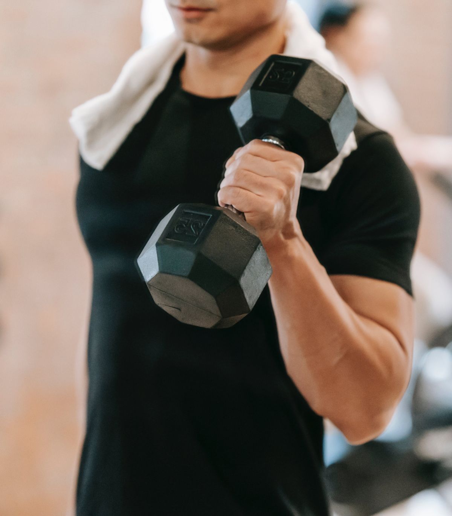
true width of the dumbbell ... 11 cm
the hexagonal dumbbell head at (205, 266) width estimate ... 13 cm
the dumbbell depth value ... 83 cm
